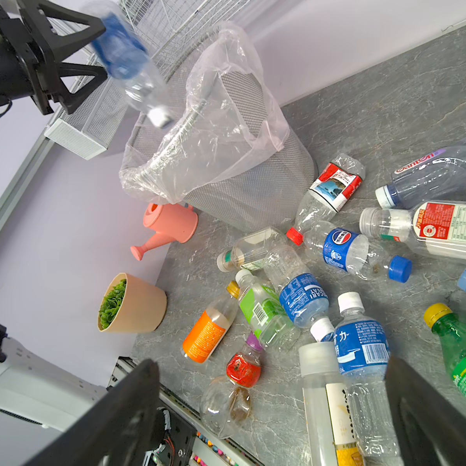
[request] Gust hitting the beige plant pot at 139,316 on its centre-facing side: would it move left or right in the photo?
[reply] Left
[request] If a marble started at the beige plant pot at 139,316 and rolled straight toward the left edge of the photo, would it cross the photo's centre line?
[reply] No
